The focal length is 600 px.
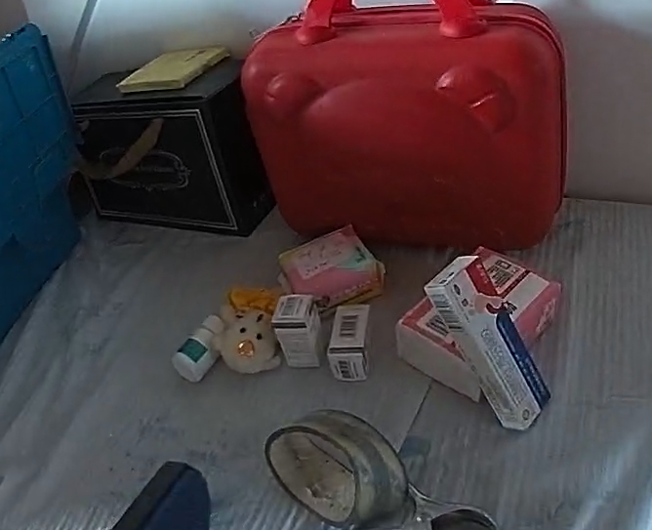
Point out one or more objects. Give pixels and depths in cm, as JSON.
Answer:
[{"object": "red case", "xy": [406, 136], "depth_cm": 49.1}, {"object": "plush toy", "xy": [250, 341], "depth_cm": 51.3}, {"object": "small white bottle", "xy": [196, 350], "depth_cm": 52.5}, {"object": "tape roll", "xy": [338, 468], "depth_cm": 40.7}]

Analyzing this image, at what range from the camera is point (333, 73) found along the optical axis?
0.489m

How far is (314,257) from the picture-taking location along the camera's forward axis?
1.852 ft

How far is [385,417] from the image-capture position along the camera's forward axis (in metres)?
0.460

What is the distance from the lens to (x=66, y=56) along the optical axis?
79.1 centimetres

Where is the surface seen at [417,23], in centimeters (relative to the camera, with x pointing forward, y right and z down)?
(47.3, 7.0, -20.4)

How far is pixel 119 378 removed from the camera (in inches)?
22.11

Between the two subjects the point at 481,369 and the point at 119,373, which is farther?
the point at 119,373

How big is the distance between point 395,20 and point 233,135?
9.20 inches

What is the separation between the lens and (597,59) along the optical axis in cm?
53.1

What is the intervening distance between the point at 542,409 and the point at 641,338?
4.59 inches

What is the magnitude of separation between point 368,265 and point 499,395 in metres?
0.185

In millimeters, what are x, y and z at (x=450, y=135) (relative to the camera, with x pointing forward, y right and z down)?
(476, 99, -107)

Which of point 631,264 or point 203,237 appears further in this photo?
point 203,237

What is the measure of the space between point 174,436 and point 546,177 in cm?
39.2

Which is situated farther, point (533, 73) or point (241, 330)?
point (241, 330)

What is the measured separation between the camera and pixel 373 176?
52.8cm

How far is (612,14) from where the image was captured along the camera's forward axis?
497mm
